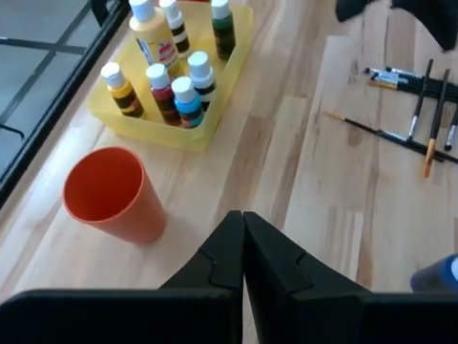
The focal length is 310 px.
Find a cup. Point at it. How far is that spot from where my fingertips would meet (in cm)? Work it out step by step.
Where the fingertips would meet: at (239, 228), depth ≈ 11.0 cm
Cup: at (112, 196), depth ≈ 36.6 cm
Forward = object depth - fingertip depth = 36.6 - 11.0 = 25.6 cm
Right of the fingertips ≈ -12.7 cm
Down from the fingertips ≈ 0.7 cm
Straight-line distance = √(forward² + right² + down²) = √(25.6² + (-12.7)² + 0.7²) = 28.6 cm
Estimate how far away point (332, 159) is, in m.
0.411
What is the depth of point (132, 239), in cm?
35.7
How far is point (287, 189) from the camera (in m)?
0.401
